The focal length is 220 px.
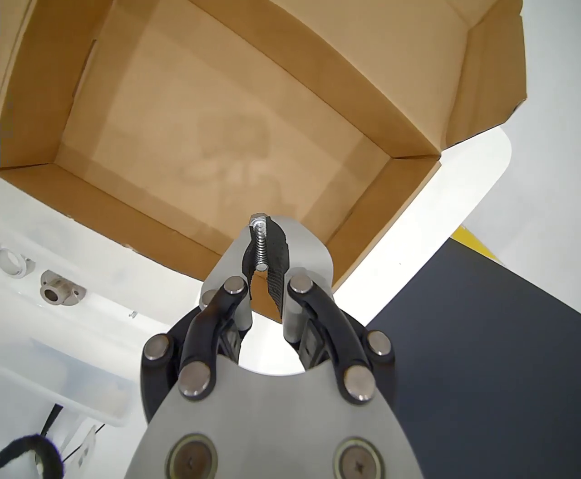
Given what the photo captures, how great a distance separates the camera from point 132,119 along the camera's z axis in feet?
0.69

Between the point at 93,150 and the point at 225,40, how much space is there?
0.17 metres

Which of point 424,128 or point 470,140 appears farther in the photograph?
point 470,140

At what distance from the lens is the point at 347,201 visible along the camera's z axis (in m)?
0.25

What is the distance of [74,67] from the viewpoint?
7.16 inches

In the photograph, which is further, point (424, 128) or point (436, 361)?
point (436, 361)

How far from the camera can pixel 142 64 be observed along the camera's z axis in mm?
194

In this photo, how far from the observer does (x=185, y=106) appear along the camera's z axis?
0.21 m

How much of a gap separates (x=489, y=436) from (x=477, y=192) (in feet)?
2.19

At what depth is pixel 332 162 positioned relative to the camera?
233mm

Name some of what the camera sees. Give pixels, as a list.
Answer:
- bolt [258, 248]

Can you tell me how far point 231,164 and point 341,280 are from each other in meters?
0.16

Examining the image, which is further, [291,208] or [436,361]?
[436,361]

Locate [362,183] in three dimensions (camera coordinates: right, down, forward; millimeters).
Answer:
(92, -53, 242)

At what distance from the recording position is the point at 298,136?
222 millimetres

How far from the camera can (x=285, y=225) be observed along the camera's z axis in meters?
0.11

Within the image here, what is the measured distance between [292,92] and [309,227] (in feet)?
0.46

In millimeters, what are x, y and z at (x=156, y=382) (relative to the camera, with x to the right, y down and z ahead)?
(-35, 44, 60)
